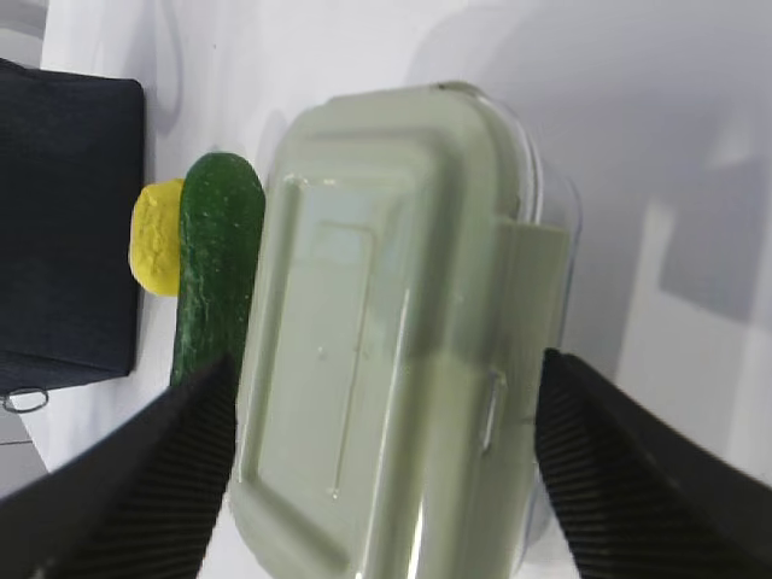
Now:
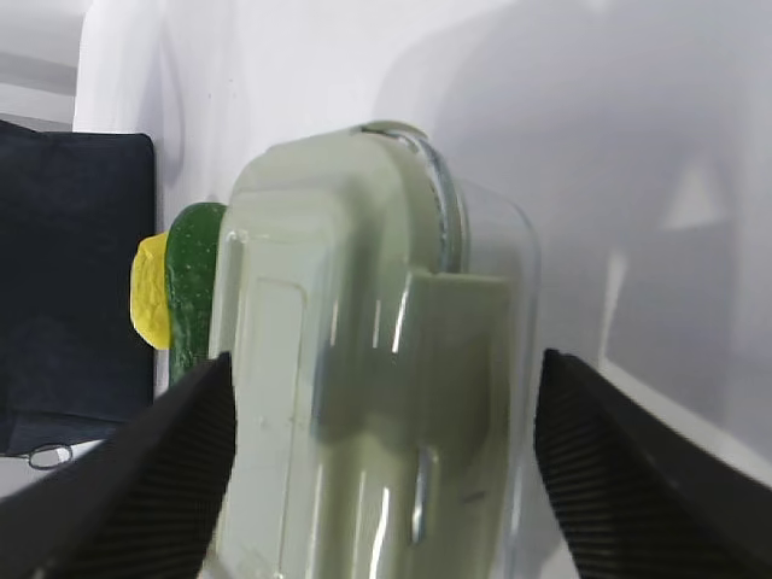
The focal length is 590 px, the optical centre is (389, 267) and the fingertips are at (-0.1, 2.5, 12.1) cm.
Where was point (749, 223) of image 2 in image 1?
out of view
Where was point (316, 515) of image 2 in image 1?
[386, 433]
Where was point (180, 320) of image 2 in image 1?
[193, 265]
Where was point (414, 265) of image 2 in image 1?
[499, 214]
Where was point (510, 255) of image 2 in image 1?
[559, 212]
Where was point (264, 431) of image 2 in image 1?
[323, 360]
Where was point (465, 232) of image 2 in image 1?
[539, 186]
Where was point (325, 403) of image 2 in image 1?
[398, 334]
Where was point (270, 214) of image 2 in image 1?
[338, 161]
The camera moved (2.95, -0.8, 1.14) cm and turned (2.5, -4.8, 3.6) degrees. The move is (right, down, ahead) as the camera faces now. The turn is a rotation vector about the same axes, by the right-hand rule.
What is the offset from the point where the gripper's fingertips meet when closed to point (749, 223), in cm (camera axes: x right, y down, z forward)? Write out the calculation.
In image 1: out of view, so can't triangulate
Estimated depth ≈ 11.7 cm
Right of the camera = (x - centre x) · depth / focal length = (749 - 389) · 11.7 / 590 = 7.1 cm
Down from the camera = (y - centre y) · depth / focal length = (223 - 267) · 11.7 / 590 = -0.9 cm
Offset = (right, down, depth) - fingertips = (7.1, -0.9, 11.7) - (-0.1, 2.5, 12.1) = (7.2, -3.4, -0.4) cm
Between the fingers? no
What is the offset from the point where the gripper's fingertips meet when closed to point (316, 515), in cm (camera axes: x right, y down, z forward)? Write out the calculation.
In image 1: (386, 433)
Lens distortion: small
Without the rotation = (386, 433) rotated by (-2.5, 4.8, -3.6) degrees = (447, 460)
Shift in x = 447 - 316 = 131 px
Pixels from centre = 447 - 389 = 58 px
Depth = (focal length · move right - pixels from centre · move ahead) / shift = (590 · 2.95 - 58 · 1.14) / 131 = (1740.5 - 66.12) / 131 = 1674.38 / 131 = 12.8 cm
Right of the camera = (x - centre x) · depth / focal length = (316 - 389) · 12.8 / 590 = -1.6 cm
Down from the camera = (y - centre y) · depth / focal length = (515 - 267) · 12.8 / 590 = 5.4 cm
Offset = (right, down, depth) - fingertips = (-1.6, 5.4, 12.8) - (-0.1, 2.5, 12.1) = (-1.5, 2.9, 0.7) cm
Between the fingers? no
